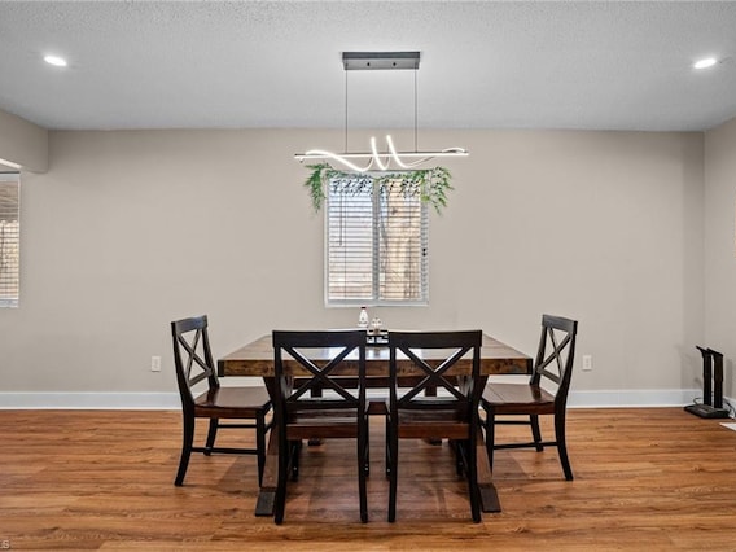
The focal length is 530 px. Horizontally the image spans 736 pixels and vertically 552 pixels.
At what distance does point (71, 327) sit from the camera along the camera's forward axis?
4.65 metres

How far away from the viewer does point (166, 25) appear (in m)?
2.71

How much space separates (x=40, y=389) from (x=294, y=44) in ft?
12.3

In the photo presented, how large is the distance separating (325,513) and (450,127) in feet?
10.7

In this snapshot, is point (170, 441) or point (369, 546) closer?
point (369, 546)

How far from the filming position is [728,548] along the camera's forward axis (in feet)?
7.32

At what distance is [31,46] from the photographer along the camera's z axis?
2954 millimetres

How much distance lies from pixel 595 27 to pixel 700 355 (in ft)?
10.7

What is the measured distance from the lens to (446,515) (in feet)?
8.29

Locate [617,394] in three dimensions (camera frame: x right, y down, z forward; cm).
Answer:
(219, 104, 464)

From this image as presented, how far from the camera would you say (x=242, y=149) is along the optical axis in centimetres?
463

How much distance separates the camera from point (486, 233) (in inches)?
183

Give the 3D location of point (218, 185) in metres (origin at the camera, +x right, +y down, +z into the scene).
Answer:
(-1.31, -0.79, 4.64)

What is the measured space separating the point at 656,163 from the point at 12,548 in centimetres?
518

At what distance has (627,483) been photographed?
9.51 feet

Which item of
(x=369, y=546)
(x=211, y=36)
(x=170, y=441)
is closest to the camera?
(x=369, y=546)

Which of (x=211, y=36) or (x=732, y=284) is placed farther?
(x=732, y=284)

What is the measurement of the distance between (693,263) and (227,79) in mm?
4149

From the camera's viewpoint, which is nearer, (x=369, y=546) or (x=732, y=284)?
(x=369, y=546)

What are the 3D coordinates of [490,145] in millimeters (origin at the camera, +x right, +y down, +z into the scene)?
(1072, -1141, 4638)

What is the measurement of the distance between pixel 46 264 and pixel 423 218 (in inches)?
131

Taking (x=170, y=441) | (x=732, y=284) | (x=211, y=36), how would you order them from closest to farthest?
(x=211, y=36) < (x=170, y=441) < (x=732, y=284)

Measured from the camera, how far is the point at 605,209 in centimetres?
465
